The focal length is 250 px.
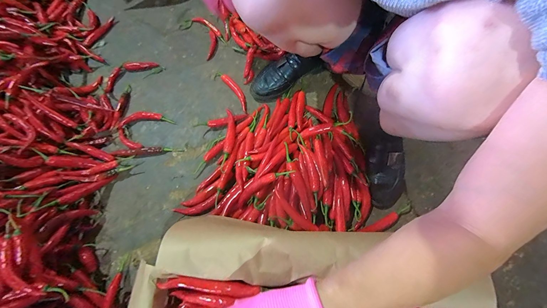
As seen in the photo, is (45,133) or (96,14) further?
(96,14)

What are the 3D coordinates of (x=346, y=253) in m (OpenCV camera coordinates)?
(0.098, 0.134, 0.336)

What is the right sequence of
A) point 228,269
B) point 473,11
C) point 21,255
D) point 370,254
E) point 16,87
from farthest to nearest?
point 16,87 → point 21,255 → point 228,269 → point 370,254 → point 473,11

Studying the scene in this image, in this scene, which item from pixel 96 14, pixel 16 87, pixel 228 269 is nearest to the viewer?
pixel 228 269

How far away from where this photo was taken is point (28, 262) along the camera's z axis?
42.5cm

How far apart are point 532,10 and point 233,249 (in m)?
0.352

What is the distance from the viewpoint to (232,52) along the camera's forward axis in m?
0.727

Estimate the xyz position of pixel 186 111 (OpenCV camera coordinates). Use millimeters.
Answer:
(-234, -113, 669)

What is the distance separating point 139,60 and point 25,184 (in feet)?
1.337

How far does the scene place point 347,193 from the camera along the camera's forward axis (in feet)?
1.797

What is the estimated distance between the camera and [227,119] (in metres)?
0.634

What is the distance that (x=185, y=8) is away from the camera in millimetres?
778

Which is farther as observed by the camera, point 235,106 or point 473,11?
point 235,106

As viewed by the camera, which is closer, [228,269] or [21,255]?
[228,269]

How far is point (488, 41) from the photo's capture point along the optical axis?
0.176m

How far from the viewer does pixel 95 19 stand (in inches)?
30.24

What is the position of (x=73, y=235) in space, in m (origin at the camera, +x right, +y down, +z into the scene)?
(-0.446, 0.181, 0.556)

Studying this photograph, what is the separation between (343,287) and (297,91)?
1.707 feet

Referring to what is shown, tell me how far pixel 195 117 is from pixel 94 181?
27.9cm

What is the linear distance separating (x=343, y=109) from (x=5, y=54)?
2.648 ft

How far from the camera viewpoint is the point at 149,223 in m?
0.575

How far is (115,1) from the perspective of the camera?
80.2 cm

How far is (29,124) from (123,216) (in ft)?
0.935
